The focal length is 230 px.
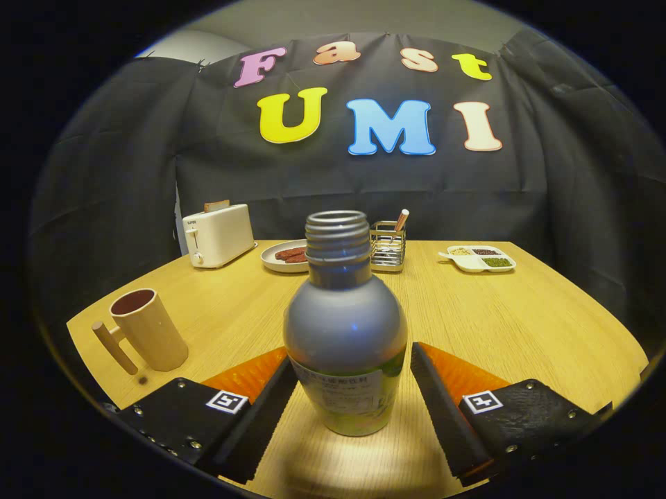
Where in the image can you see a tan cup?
(148, 330)

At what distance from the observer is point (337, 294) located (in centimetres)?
9.4

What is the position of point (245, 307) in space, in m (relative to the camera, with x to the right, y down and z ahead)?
(-0.148, 0.108, 0.348)

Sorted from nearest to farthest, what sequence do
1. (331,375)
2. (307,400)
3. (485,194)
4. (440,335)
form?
(331,375)
(307,400)
(440,335)
(485,194)

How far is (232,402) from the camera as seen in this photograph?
6.5cm

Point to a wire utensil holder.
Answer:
[388, 244]

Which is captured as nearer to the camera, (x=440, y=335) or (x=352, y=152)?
(x=440, y=335)

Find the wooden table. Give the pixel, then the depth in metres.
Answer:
[522, 326], 0.199 metres

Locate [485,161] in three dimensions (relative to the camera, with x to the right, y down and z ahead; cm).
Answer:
(52.8, -37.1, 61.6)

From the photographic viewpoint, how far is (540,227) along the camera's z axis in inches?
21.67

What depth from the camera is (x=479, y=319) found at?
243mm

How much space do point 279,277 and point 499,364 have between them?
41.4 centimetres

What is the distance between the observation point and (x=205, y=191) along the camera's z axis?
968 millimetres

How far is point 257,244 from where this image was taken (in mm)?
757

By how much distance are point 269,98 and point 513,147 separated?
102.0 centimetres

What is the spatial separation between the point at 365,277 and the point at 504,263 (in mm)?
450

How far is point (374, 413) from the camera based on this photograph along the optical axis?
0.103 m

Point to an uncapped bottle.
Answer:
[345, 333]

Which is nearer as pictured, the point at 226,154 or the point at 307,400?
the point at 307,400

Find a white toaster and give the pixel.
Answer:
(218, 234)

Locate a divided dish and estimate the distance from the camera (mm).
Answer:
(481,258), 423 mm

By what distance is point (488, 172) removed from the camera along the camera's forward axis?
624mm

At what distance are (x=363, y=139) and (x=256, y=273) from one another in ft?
2.093
